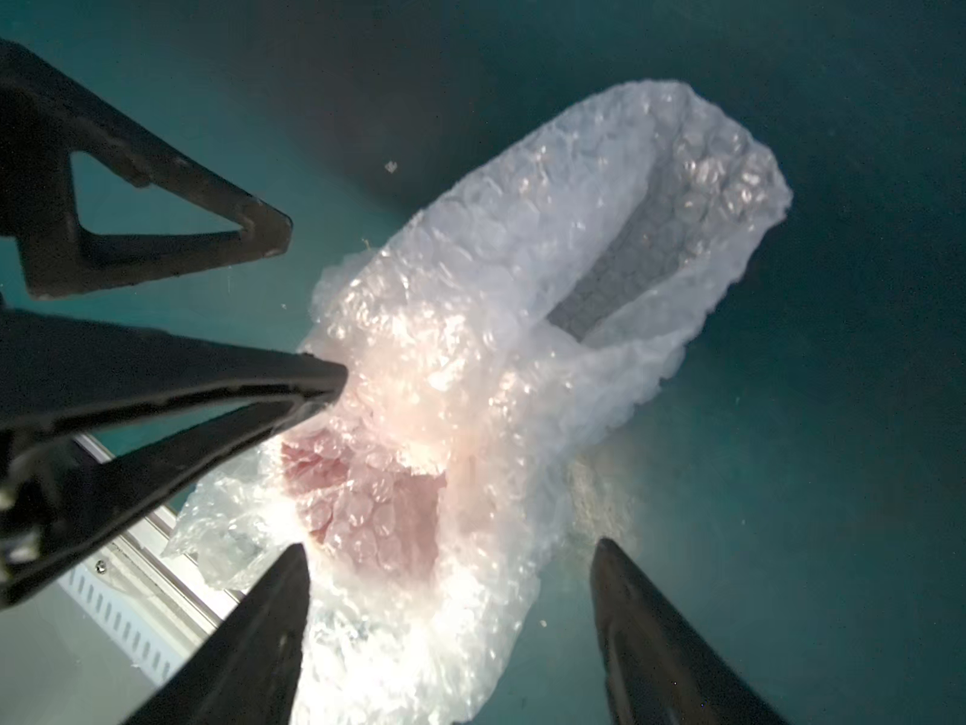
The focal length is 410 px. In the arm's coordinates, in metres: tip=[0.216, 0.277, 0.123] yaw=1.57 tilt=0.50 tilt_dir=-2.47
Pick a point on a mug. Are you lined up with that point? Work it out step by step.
Mug: pixel (374, 502)
Going straight down, the gripper lands at: (513, 442)
Gap right in the picture ≈ -0.034 m
Gap up in the picture ≈ 0.000 m
Picture right, in the arm's axes = (cos(yaw), sin(yaw)) = (cos(1.57), sin(1.57)) = (0.001, 1.000)
Picture up, in the arm's axes = (-sin(yaw), cos(yaw)) = (-1.000, 0.001)
Move = gap right × picture right + gap up × picture up = -0.034 × (0.001, 1.000) + 0.000 × (-1.000, 0.001) = (0.000, -0.034) m
New position = tip + move = (0.216, 0.277) + (0.000, -0.034) = (0.216, 0.243) m
Distance to move = √(0.000² + (-0.034)²) = 0.034 m
Lined up (within 0.02 m)? 0.034 ≥ 0.02, so no
